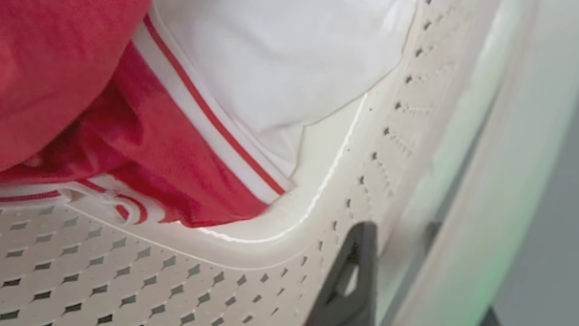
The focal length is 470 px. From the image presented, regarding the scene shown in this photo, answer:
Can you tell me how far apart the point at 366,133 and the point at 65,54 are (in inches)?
5.22

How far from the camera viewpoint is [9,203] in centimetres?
25.3

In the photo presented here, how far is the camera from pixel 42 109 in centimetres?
21.3

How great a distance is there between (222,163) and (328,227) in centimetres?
6.3

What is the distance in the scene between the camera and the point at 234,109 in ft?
0.847

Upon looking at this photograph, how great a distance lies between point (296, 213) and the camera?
259 millimetres

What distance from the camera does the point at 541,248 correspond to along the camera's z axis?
0.355 meters

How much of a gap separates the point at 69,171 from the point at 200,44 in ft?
0.288

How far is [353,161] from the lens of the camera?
24.7 centimetres

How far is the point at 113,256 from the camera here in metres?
0.243

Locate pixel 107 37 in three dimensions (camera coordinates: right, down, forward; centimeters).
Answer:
(-7.2, -5.0, 21.5)

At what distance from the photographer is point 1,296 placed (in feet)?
0.682

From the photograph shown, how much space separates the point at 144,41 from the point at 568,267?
1.126ft

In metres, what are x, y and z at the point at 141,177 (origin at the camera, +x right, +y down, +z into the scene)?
(-0.074, 0.008, 0.262)

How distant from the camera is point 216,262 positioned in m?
0.253

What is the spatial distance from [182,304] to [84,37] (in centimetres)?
11.7

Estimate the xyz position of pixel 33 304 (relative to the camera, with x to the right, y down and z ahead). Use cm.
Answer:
(-10.1, 5.8, 20.8)
